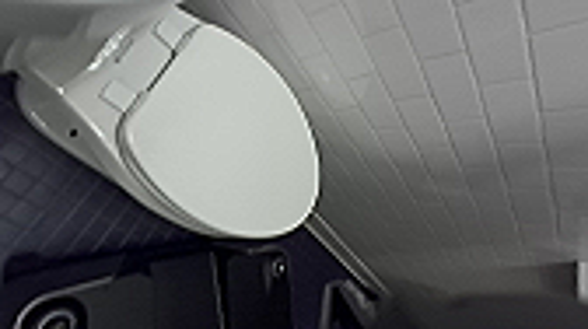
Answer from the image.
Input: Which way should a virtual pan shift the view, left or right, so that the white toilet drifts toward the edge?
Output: Right
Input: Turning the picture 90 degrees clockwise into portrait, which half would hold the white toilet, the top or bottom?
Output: Top
